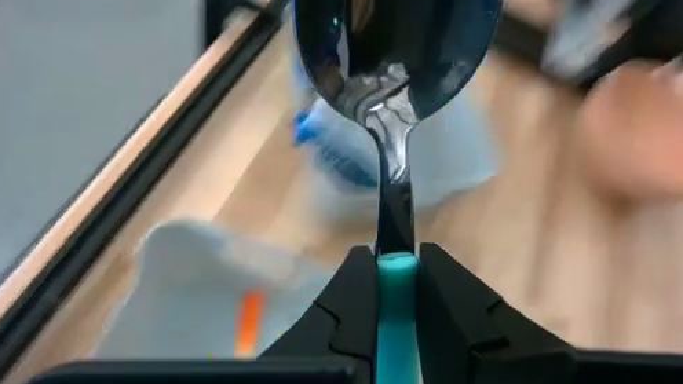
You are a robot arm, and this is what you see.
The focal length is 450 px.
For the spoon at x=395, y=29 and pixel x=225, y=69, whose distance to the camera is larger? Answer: pixel x=225, y=69
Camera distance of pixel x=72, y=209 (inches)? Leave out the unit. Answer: 12.9
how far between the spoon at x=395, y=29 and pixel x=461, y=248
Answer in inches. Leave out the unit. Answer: 13.1
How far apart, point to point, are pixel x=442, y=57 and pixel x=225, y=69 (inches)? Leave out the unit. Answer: 14.1
